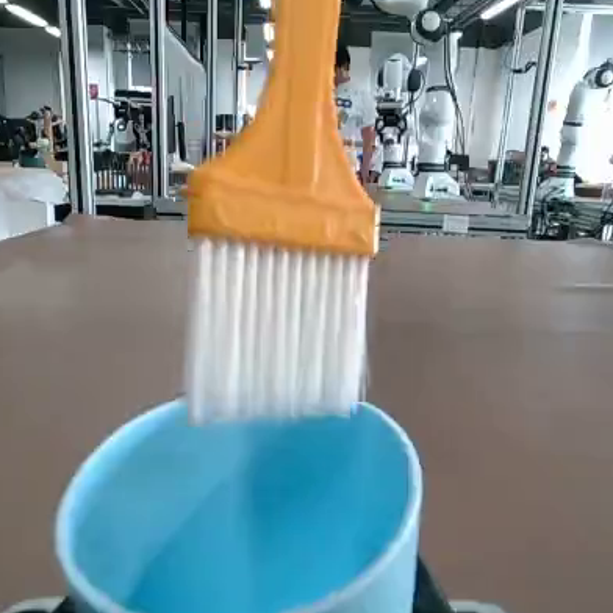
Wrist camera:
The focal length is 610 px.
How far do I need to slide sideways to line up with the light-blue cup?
Left 0.8 cm.
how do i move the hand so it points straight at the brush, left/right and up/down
Right 0.6 cm and up 8.2 cm.
